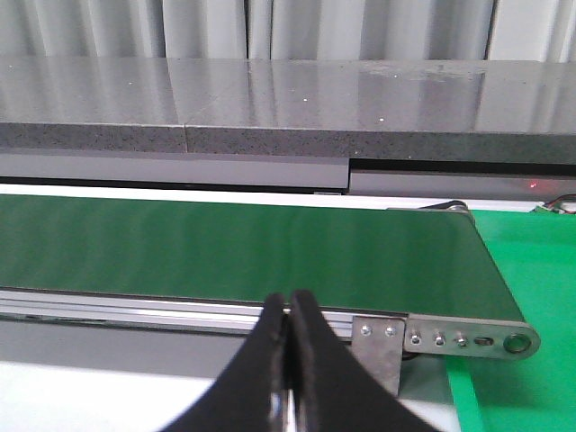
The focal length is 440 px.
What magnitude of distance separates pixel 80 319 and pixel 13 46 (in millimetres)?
1196

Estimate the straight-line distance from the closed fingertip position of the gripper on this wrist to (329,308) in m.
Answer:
0.187

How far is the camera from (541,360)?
343 millimetres

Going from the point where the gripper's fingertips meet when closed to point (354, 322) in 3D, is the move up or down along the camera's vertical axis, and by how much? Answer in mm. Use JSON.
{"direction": "down", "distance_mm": 46}

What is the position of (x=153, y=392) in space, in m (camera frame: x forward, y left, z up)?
(0.326, 0.096, -0.137)

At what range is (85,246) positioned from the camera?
370mm

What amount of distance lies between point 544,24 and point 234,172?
86.4 centimetres

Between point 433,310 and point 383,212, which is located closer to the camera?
point 433,310

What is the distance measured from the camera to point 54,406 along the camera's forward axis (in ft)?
1.037

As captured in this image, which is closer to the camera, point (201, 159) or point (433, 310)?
point (433, 310)

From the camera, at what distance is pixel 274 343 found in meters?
0.087

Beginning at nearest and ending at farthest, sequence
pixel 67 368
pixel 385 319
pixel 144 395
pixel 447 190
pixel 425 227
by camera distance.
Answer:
1. pixel 385 319
2. pixel 144 395
3. pixel 67 368
4. pixel 425 227
5. pixel 447 190

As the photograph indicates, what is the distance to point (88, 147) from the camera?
0.617 metres

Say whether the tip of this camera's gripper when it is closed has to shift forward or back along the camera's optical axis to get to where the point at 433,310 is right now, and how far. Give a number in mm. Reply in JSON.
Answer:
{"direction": "forward", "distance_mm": 177}

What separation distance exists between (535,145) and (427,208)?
0.208 meters

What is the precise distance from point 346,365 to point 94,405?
11.87 inches

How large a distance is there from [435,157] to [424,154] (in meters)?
0.014

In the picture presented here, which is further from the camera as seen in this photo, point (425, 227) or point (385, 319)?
point (425, 227)

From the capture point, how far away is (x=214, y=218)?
412mm

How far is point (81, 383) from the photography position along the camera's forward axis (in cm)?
33.4

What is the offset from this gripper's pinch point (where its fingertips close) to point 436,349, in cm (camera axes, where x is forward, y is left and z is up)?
(17.3, -9.6, -6.2)

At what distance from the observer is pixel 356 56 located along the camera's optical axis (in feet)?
3.632

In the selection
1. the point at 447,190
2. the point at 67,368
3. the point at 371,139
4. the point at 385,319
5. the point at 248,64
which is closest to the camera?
the point at 385,319

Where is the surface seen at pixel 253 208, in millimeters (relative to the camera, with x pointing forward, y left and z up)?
(429, 31, -3)

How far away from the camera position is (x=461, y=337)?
0.285 m

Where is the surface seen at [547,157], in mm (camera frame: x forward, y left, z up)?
(552, -324, 60)

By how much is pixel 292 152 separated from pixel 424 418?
0.366 m
